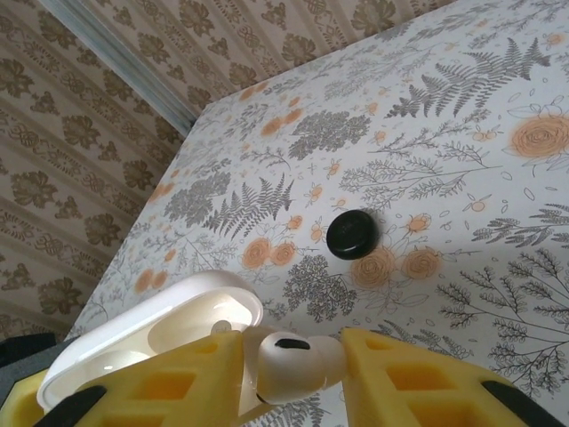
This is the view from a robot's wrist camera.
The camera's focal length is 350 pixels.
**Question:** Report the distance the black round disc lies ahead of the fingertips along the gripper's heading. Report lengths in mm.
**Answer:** roughly 200 mm

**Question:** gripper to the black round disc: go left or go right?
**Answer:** right

